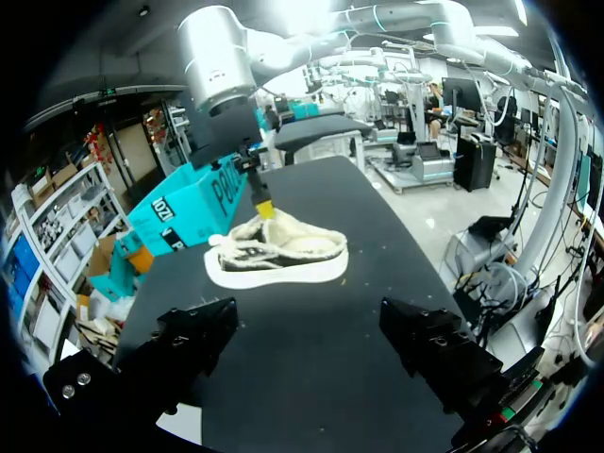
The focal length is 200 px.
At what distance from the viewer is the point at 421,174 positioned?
168.4 centimetres

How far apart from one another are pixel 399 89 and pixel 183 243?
3928 mm

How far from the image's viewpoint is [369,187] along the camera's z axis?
52.8 cm

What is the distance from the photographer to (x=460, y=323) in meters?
0.061

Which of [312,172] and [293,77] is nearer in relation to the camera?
[312,172]

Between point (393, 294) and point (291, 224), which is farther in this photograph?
point (291, 224)

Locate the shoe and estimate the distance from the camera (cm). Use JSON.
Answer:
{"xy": [278, 254], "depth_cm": 28.2}

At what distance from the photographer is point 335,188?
55.8 cm

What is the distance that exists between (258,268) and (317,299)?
0.348 ft

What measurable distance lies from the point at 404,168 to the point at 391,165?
18.2cm

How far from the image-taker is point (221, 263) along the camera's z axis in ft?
1.064

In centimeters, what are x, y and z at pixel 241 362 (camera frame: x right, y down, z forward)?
(-9.3, 18.4, 22.6)

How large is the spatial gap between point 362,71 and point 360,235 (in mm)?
2006

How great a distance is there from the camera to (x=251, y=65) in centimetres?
23.0

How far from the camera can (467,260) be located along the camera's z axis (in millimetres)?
753

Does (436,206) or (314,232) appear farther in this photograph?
(436,206)

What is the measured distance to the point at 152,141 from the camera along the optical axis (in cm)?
233.6

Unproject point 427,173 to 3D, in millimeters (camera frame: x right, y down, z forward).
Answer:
(1168, -572, 1638)
